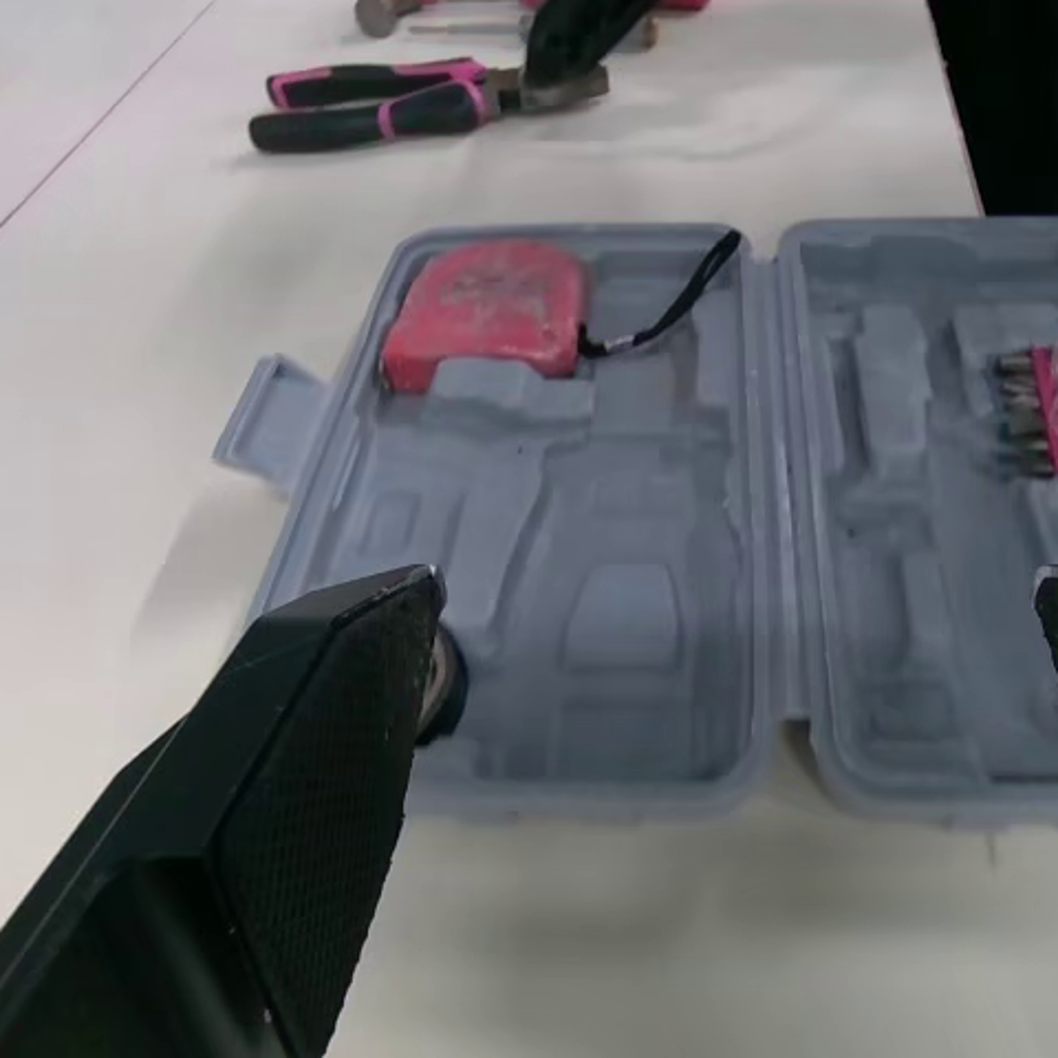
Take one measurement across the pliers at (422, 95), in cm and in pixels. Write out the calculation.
Real size ≈ 15.4 cm
Endpoints: (254, 118), (606, 71)
Apparent size = √((606 − 254)² + (118 − 71)²) = 355 px
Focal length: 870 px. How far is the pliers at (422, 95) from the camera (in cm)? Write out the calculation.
Depth = focal length × real size ÷ apparent size = 870 × 15.4 ÷ 355 = 37.7 cm
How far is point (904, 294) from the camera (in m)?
0.28
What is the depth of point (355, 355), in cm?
26.4
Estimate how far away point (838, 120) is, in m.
0.38
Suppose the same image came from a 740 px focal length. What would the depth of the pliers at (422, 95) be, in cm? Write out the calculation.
Depth = focal length × real size ÷ apparent size = 740 × 15.4 ÷ 355 = 32.1 cm
